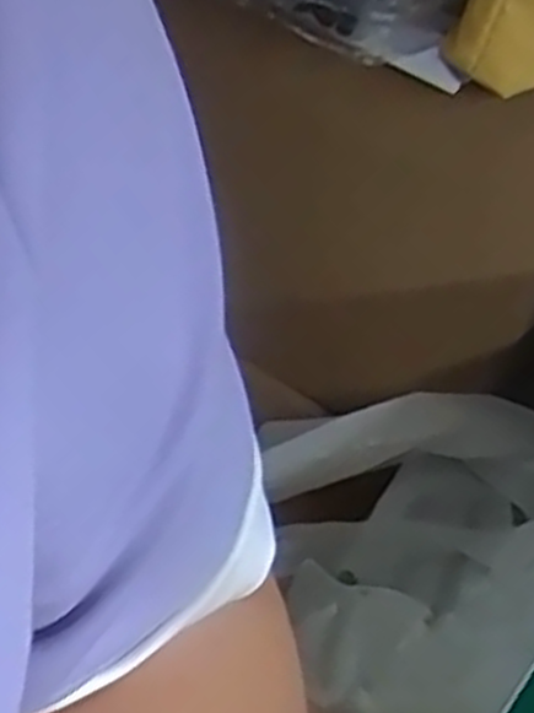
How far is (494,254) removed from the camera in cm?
77.0

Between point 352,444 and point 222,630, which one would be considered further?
point 352,444

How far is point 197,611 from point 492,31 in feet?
1.682

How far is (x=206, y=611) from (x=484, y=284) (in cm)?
57.0

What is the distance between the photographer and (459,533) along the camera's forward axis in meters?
0.830

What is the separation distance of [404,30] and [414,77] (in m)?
0.036

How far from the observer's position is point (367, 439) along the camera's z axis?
0.832 meters

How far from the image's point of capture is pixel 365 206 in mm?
818

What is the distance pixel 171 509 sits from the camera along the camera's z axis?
0.796ft

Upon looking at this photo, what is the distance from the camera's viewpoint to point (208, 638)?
0.277 meters

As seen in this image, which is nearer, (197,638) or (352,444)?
(197,638)

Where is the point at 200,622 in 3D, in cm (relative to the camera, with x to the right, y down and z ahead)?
(-1.9, 7.5, 27.9)

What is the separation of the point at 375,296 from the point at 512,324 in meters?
0.123

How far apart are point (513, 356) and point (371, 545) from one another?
1.849 feet

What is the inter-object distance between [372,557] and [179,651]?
559mm

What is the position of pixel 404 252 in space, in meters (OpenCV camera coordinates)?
(0.112, -0.087, 0.824)

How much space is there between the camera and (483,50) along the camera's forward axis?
2.209 ft

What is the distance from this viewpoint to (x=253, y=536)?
11.34 inches

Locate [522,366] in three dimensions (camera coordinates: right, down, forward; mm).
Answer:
(325, 12, 1304)

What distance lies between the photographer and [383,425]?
2.736ft

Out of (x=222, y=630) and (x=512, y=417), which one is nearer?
(x=222, y=630)
